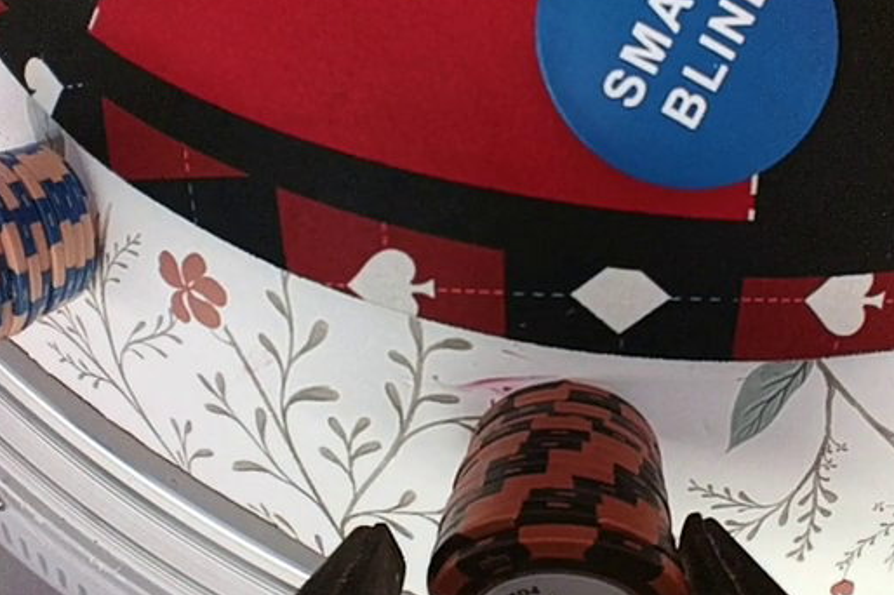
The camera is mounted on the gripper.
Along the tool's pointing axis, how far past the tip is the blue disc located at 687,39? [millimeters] 26 millimeters
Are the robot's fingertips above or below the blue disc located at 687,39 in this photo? Below
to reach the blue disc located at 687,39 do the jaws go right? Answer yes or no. Yes
